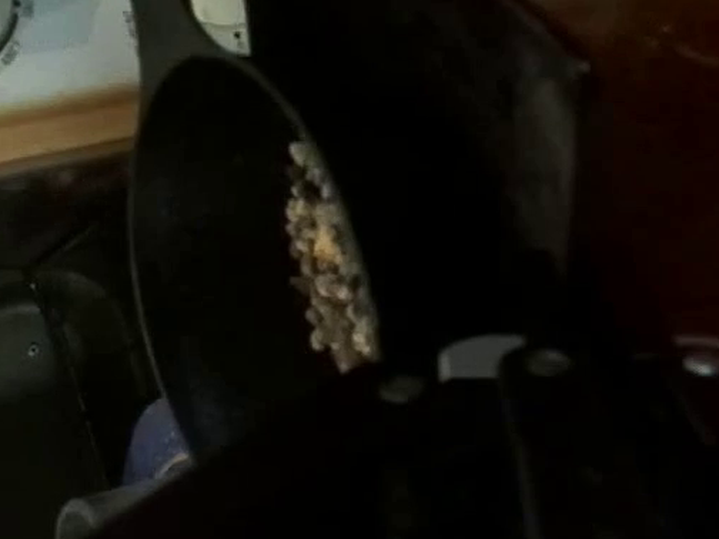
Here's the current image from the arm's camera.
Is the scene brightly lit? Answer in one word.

No

What's the range from the camera to the spot at pixel 47,42? Use inches.

10 in

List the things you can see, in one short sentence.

There is a dark pan-like utensil, small pale lumpy pieces, a white panel with dark markings, a blue object, and dark gripper parts.

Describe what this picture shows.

A dark, tilted pan or ladle-like utensil holds a clump of small, pale, lumpy pieces in a dim scene, with a white panel with dark markings at the upper left.

